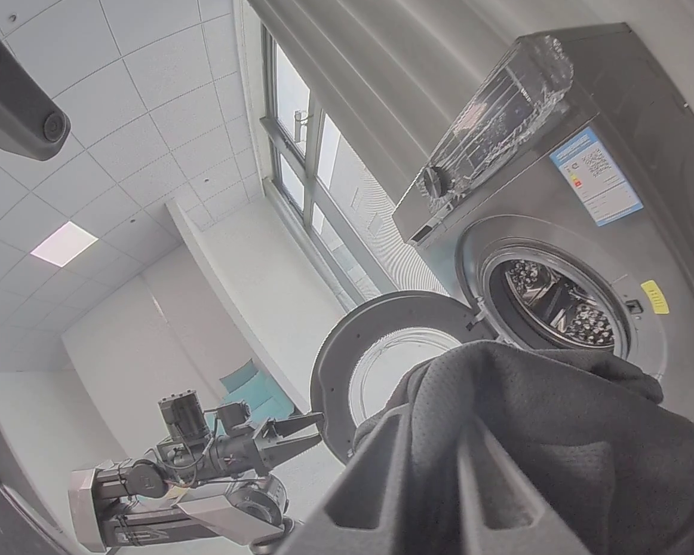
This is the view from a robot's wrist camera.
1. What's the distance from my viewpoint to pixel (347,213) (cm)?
307.0cm
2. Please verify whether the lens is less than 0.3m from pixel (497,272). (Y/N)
N
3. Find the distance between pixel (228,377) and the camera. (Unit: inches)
167.2in
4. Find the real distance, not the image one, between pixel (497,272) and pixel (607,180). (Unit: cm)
36.2cm
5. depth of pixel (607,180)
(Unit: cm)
24.5cm
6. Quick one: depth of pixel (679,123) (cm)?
26.8cm
